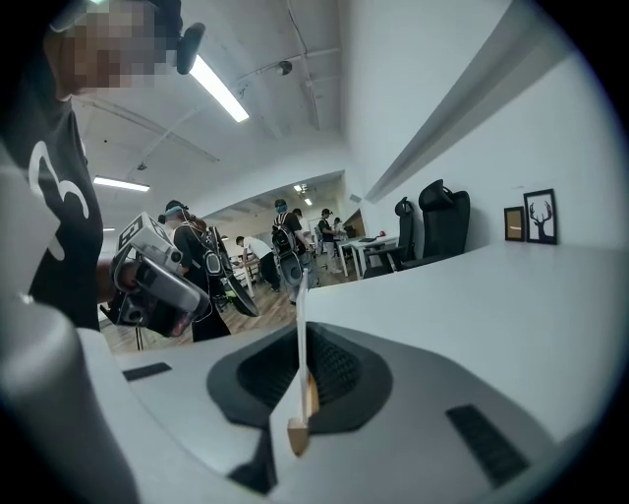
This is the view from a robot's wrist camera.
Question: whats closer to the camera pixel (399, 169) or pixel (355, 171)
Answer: pixel (399, 169)

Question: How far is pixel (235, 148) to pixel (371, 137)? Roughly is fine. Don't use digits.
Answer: two hundred eighty-four centimetres

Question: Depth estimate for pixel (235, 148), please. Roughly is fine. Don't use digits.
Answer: two hundred sixty-six centimetres

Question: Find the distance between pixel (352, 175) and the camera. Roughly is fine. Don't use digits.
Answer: two hundred fifty-four centimetres

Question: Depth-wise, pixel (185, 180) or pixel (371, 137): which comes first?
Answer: pixel (371, 137)

